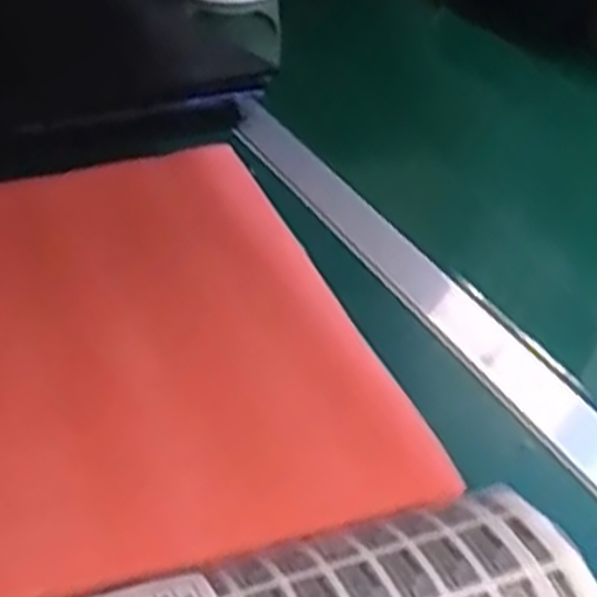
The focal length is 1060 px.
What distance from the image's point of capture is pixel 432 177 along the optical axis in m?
1.45

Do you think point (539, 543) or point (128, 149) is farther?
point (128, 149)

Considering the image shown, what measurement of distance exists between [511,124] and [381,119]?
177mm

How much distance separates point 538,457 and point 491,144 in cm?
89.2

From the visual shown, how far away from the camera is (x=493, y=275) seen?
145.8 centimetres

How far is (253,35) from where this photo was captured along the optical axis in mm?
1292

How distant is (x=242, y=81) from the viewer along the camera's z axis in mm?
902

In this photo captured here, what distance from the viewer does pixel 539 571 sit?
431 mm

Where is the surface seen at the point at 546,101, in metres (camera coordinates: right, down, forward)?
(0.316, -0.250, 1.336)

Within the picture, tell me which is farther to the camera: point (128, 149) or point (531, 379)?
point (531, 379)

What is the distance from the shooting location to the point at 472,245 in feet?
4.76

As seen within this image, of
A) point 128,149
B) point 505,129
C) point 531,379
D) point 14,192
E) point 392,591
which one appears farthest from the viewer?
point 505,129

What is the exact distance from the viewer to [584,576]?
430mm

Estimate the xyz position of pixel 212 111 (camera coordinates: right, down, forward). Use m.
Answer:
(-0.070, -0.154, 0.877)

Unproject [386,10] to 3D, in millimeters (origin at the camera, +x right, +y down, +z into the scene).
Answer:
(114, -373, 1371)

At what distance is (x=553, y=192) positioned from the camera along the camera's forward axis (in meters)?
1.39

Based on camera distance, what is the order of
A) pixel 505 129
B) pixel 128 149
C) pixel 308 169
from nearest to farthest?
pixel 128 149 → pixel 308 169 → pixel 505 129

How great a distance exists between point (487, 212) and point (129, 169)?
0.77 meters

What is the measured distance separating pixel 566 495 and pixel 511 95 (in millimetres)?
900

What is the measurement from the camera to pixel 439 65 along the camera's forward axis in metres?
1.38

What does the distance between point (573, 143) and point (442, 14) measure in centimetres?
23.5

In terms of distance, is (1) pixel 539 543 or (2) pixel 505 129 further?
(2) pixel 505 129

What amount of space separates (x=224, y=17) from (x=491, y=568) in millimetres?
942
